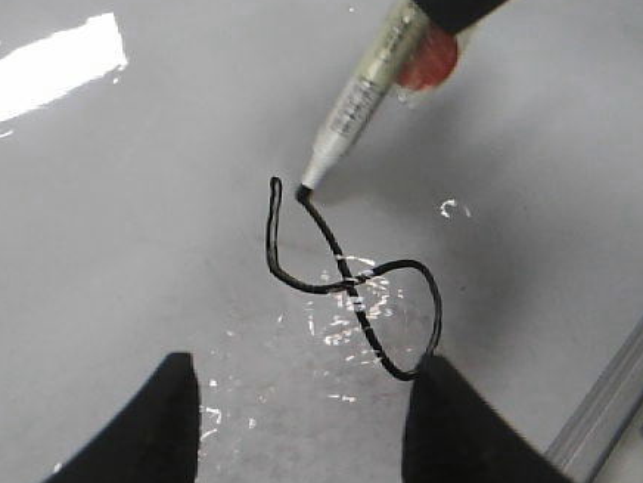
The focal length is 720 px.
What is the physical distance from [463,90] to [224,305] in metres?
0.183

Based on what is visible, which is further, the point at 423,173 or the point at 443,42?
the point at 423,173

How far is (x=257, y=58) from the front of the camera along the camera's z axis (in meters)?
0.312

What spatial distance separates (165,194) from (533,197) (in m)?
0.191

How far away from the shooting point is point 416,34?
23.6cm

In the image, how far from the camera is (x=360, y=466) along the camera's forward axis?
10.45 inches

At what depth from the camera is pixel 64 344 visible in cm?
23.0

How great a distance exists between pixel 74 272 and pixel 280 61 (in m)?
0.135

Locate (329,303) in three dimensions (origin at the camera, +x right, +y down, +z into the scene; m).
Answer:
(0.003, 0.024, 0.284)

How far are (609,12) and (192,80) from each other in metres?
0.308

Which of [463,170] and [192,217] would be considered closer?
[192,217]

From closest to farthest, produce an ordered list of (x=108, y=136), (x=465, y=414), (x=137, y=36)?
(x=465, y=414)
(x=108, y=136)
(x=137, y=36)

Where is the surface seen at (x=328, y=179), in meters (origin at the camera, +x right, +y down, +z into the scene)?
(0.003, -0.026, 0.307)

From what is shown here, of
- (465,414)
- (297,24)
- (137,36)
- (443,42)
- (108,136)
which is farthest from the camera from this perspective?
(297,24)

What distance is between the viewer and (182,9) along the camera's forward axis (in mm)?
301

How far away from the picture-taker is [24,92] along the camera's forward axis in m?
0.253

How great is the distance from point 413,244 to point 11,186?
0.164 m

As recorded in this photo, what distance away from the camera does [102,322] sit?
0.782 ft

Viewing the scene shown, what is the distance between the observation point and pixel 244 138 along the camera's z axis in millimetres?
293

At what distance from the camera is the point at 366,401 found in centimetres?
27.6

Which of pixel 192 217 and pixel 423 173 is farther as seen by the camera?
pixel 423 173

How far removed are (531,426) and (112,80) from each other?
0.219 meters

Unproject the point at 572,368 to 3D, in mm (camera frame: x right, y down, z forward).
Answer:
(112, 56, 334)
